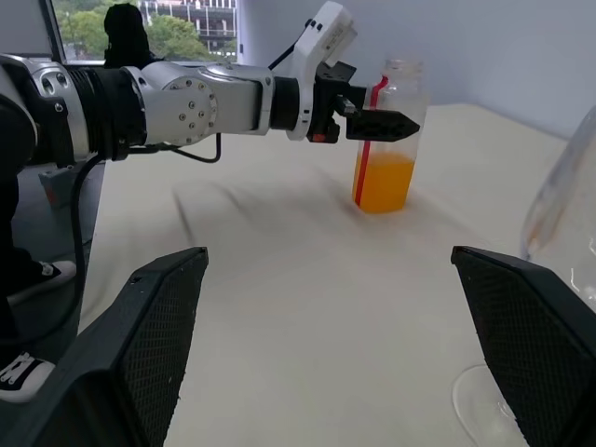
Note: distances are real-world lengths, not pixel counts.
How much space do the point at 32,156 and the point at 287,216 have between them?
223 mm

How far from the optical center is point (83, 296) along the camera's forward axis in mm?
279

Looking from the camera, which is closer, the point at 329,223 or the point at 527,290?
the point at 527,290

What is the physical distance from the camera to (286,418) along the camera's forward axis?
0.203 meters

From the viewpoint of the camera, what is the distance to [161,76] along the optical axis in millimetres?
287

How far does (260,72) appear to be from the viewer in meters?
0.326

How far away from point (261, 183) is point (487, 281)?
0.373 m

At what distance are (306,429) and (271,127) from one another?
266 millimetres

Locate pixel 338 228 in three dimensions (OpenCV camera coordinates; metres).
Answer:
(0.046, 0.004, 0.370)

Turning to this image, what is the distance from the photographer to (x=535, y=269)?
7.7cm

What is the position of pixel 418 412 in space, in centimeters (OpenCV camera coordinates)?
(7.3, 10.8, 21.0)

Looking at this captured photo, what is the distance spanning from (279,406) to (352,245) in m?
0.174

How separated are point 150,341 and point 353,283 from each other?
0.820ft

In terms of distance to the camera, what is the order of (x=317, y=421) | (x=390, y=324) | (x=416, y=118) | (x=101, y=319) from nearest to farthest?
(x=101, y=319)
(x=317, y=421)
(x=390, y=324)
(x=416, y=118)

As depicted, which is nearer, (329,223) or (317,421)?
(317,421)

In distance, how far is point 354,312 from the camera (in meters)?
0.274

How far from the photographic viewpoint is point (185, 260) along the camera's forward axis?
89 millimetres

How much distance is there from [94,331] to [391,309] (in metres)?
0.246

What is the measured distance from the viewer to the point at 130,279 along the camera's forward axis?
75 mm

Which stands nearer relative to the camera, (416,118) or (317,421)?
(317,421)

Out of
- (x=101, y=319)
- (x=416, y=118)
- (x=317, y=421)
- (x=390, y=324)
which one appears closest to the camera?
(x=101, y=319)

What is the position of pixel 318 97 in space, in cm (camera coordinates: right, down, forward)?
(2.5, -12.0, 34.5)

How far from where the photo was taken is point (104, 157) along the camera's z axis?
0.288 metres
